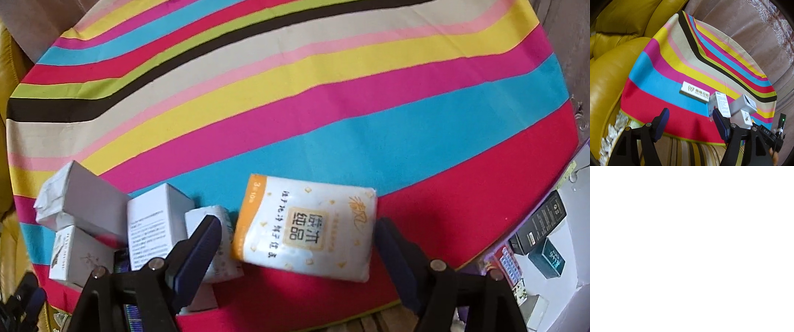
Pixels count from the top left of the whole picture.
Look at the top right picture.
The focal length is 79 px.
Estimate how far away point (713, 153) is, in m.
0.110
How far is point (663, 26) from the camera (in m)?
0.157
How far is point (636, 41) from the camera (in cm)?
20.3
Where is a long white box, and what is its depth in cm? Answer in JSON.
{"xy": [694, 92], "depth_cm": 19.3}
